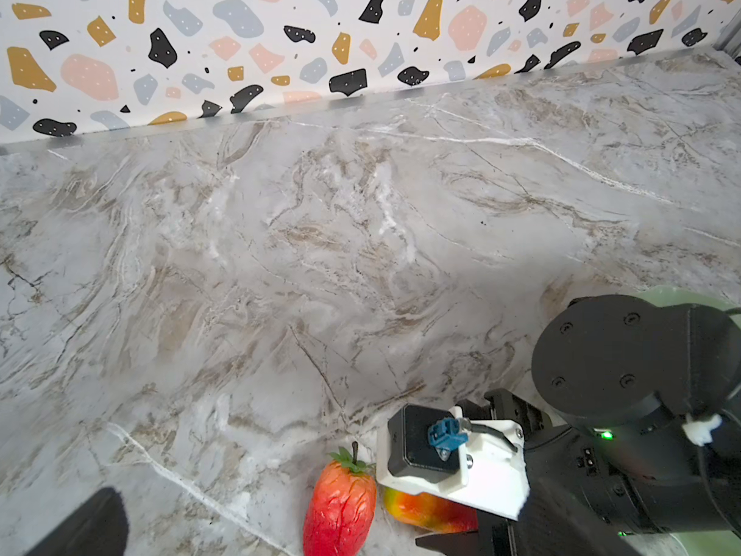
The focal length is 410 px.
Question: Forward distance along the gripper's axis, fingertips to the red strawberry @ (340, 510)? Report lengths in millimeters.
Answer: Approx. 130 millimeters

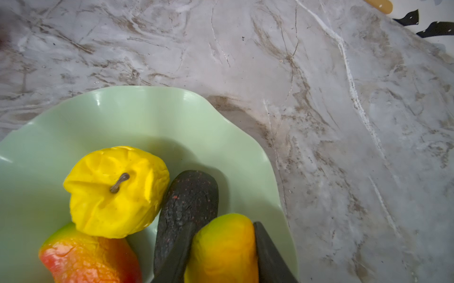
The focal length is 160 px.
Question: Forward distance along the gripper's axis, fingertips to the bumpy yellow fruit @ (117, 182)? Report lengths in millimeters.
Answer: Approx. 21 millimeters

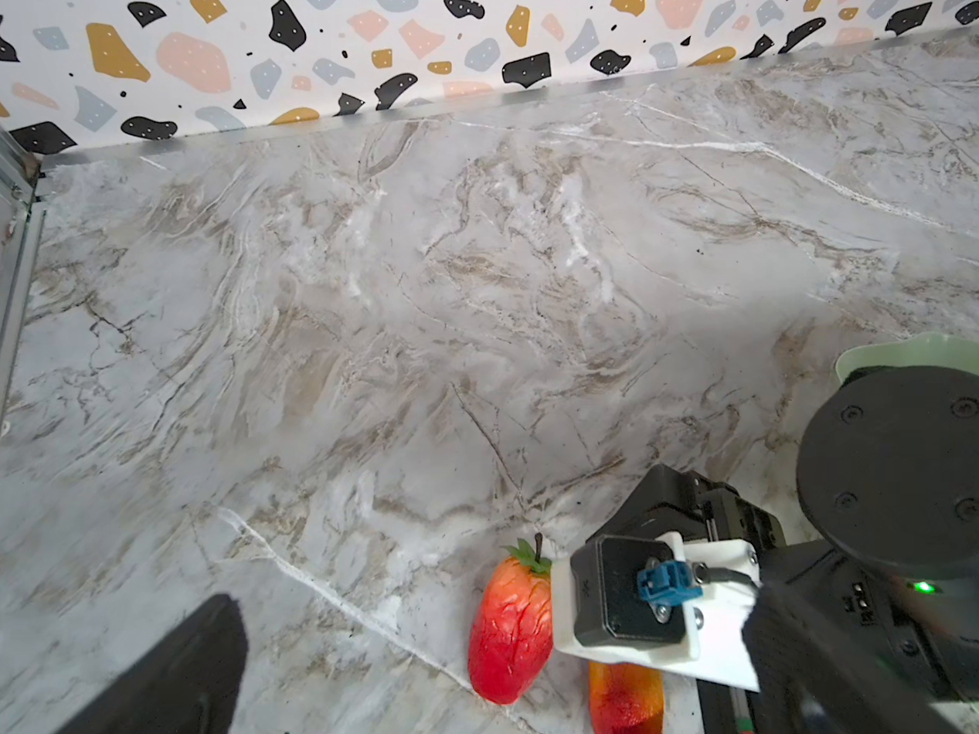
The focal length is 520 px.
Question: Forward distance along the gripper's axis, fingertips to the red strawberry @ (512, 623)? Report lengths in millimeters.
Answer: Approx. 127 millimeters

